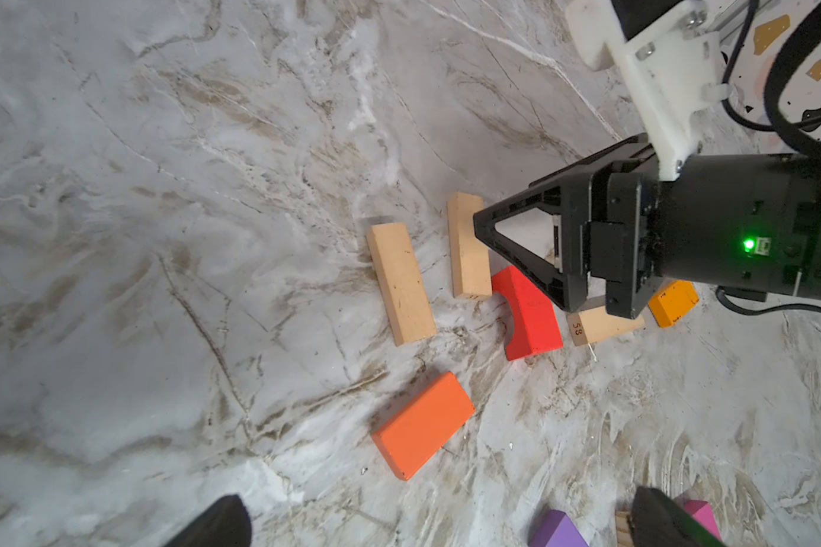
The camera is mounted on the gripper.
Lining up with the purple cube at (x=558, y=544) — what's the left/right and up/down move for the gripper in mm? right 74 and down 162
Could you say whether the orange block at (x=411, y=436) or the red block at (x=534, y=318) is closer to the end effector tips? orange block
How far must the jaws travel forward to reach the level of the purple cube at (x=558, y=544) in mm? Leave out the unit. 98
